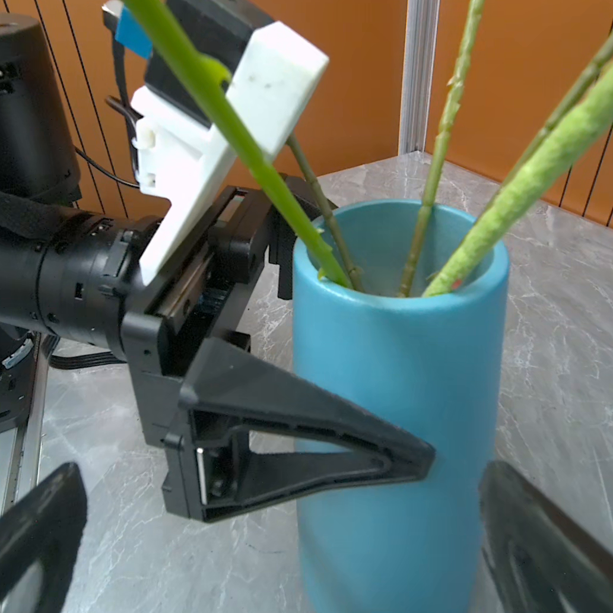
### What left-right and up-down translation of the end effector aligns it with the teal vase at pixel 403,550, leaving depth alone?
right: 1.8 in; down: 2.8 in

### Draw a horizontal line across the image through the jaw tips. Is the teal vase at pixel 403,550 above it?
no

